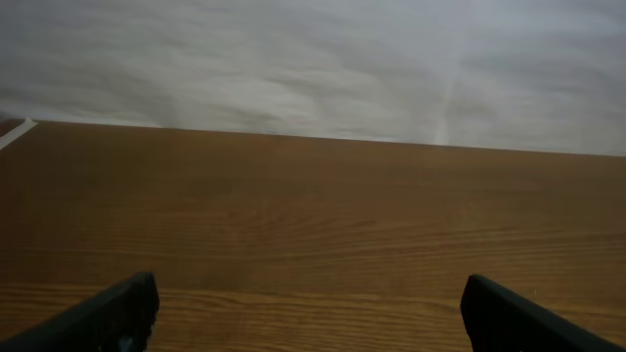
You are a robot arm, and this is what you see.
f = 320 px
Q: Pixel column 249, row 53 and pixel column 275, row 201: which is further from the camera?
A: pixel column 249, row 53
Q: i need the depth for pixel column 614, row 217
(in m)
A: 0.460
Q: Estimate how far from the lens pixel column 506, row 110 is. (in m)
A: 0.616
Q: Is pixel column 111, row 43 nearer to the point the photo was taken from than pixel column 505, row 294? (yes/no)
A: no
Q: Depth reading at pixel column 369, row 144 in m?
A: 0.634
